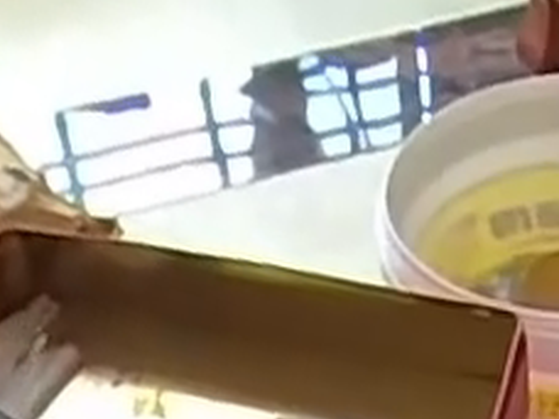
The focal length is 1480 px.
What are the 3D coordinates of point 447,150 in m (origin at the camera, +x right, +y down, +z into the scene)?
(0.115, -0.040, 1.004)

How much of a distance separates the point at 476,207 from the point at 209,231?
33.3cm

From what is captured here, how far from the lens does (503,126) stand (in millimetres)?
989

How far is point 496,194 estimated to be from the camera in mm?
1041

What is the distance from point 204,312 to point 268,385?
60 mm

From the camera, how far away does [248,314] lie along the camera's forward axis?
0.771 metres

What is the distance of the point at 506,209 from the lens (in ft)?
3.492

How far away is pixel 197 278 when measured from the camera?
76.8 centimetres

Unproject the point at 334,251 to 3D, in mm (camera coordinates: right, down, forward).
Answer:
(48, 36, 1283)

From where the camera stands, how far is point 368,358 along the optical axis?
30.27 inches

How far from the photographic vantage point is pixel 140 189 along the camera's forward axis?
2694mm

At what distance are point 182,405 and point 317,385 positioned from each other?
84 millimetres

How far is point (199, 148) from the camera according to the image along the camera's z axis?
8.453 ft

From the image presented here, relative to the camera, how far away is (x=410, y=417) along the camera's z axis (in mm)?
799

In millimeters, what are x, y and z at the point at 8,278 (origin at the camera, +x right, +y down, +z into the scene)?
(-143, 37, 813)

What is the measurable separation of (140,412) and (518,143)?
1.254 feet
